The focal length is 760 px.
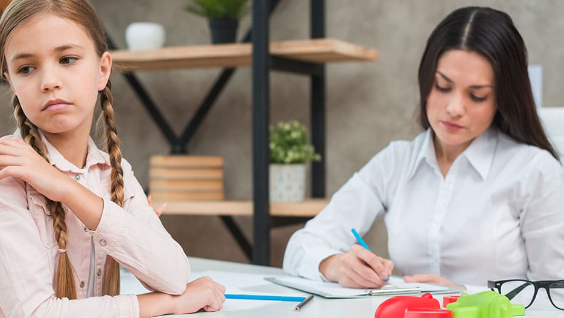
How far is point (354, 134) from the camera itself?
274cm

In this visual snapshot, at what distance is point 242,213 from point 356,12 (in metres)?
0.84

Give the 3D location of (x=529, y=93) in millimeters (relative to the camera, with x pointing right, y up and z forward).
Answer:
(529, 139, 1655)

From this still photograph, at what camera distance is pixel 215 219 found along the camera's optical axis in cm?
296

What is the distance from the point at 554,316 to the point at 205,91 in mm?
2050

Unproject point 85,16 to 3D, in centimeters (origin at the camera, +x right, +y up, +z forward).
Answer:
(-30, 22, 115)

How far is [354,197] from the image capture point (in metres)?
1.80

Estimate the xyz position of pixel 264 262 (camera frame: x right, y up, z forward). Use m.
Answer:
(-0.05, -0.32, 2.35)

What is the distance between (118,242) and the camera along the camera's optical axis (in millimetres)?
1054

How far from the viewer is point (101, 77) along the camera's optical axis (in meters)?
1.20

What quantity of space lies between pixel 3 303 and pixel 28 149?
0.21 meters

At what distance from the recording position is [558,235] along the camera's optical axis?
1574mm

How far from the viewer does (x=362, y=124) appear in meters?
2.73

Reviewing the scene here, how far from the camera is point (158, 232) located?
113 centimetres

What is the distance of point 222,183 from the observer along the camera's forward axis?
9.25ft

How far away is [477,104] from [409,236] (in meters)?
0.32

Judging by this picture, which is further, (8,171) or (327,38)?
(327,38)

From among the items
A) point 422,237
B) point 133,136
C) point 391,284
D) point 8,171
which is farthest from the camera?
point 133,136

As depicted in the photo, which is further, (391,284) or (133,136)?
(133,136)

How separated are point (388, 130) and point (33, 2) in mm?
1765

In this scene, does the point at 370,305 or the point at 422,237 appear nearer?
the point at 370,305

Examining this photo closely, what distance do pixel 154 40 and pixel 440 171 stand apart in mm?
1269

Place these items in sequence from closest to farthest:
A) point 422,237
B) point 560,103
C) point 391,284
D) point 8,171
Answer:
point 8,171
point 391,284
point 422,237
point 560,103
